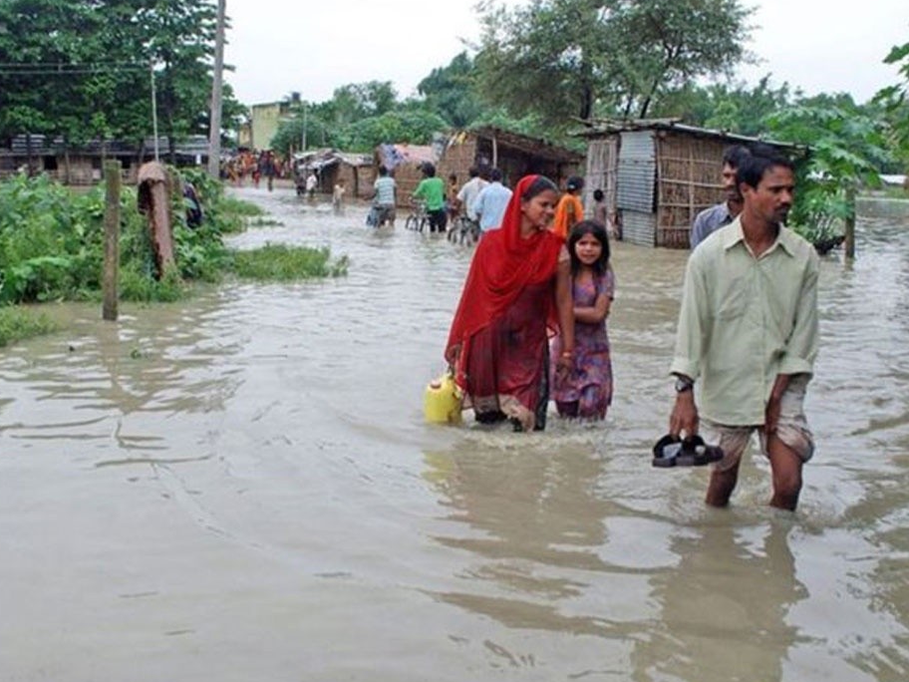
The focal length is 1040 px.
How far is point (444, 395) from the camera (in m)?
6.160
